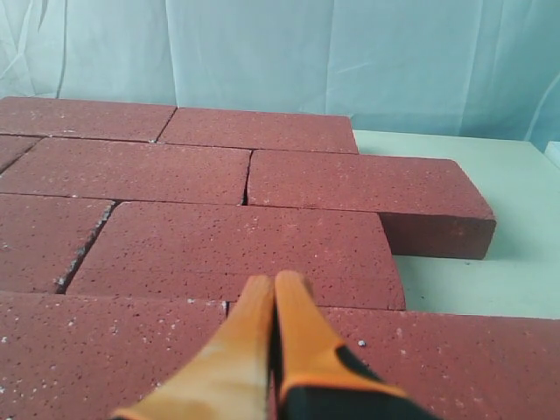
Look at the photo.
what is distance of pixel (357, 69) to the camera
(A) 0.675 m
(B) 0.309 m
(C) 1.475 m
(A) 0.675 m

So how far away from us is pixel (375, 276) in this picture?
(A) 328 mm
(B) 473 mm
(A) 328 mm

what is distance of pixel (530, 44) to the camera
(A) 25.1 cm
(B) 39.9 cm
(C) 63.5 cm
(C) 63.5 cm

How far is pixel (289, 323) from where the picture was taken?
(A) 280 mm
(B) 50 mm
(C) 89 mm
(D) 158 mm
(C) 89 mm

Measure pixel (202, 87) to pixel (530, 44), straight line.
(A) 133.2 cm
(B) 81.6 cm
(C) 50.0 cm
(C) 50.0 cm

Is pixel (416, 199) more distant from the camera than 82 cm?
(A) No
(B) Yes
(A) No

